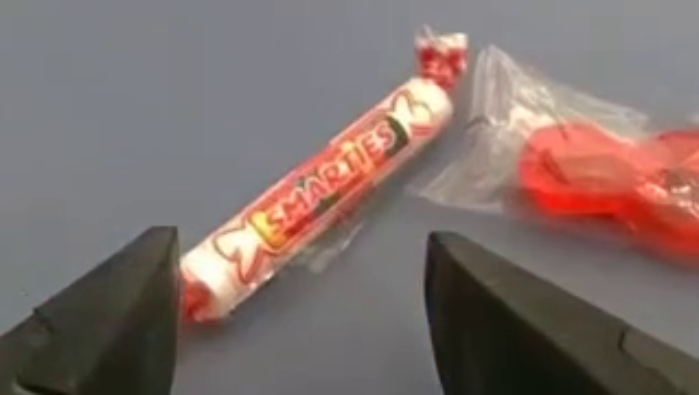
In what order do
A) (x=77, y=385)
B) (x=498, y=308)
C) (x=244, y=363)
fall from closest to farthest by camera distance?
1. (x=77, y=385)
2. (x=498, y=308)
3. (x=244, y=363)

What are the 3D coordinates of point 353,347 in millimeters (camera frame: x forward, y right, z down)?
(121, 0, 25)

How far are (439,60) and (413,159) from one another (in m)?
0.023

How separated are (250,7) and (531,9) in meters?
0.067

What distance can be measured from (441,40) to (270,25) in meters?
0.042

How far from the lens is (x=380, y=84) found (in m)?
0.156

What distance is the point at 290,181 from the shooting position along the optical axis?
0.129 metres

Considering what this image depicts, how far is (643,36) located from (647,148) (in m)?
0.040

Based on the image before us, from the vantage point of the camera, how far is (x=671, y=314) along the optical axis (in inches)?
5.02

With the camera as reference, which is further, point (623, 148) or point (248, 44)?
point (248, 44)

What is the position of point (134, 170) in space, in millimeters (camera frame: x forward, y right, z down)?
(140, -44, -5)

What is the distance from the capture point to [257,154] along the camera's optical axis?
144 mm

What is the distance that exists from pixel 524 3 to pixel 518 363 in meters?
0.114

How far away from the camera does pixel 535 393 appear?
8.0 centimetres

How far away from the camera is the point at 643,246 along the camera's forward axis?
134 mm

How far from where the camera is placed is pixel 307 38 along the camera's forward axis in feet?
0.540

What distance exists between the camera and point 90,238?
5.14 inches

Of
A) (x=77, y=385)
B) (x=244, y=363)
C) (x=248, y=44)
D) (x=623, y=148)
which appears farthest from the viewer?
(x=248, y=44)

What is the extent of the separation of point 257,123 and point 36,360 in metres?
0.092

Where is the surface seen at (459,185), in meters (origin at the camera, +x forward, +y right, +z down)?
(0.139, 0.020, -0.003)

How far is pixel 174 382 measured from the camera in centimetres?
11.6

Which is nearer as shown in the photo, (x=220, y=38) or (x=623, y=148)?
(x=623, y=148)

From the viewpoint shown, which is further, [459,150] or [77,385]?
[459,150]
